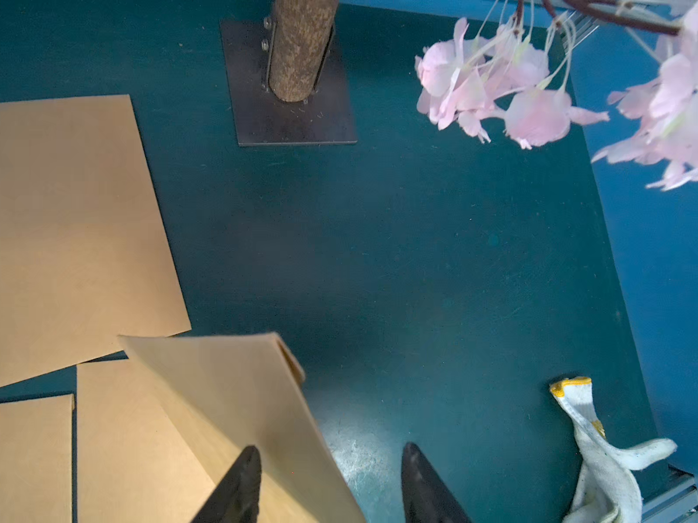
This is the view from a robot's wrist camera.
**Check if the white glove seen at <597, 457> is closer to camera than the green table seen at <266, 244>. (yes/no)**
No

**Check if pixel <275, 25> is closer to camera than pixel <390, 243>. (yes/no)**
Yes

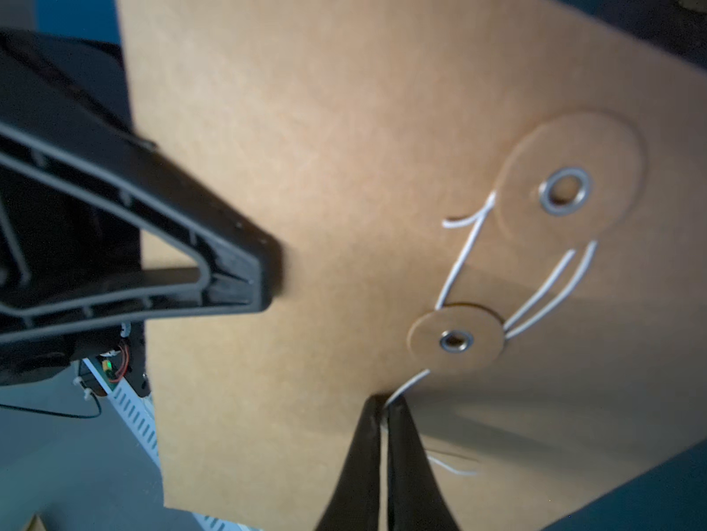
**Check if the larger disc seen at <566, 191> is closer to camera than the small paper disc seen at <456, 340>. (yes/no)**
Yes

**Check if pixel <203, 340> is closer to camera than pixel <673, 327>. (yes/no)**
No

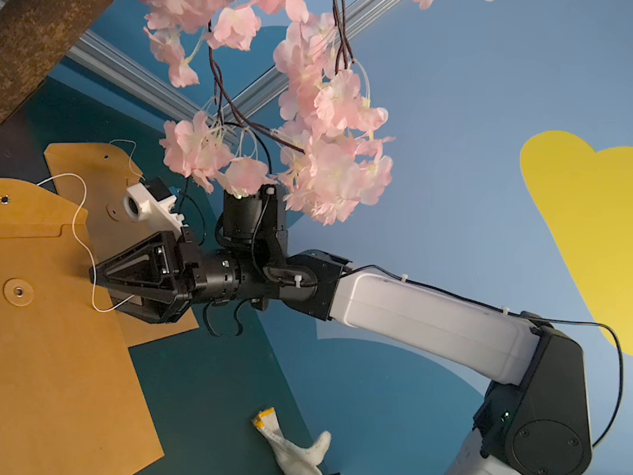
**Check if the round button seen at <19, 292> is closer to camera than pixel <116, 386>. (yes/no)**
Yes

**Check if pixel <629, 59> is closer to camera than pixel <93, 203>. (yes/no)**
No

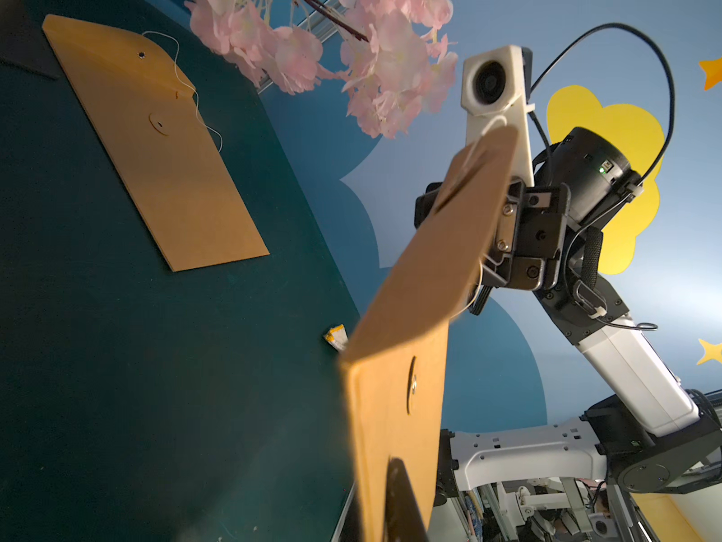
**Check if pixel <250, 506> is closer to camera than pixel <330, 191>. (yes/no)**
Yes

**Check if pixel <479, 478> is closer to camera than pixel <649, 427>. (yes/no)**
No

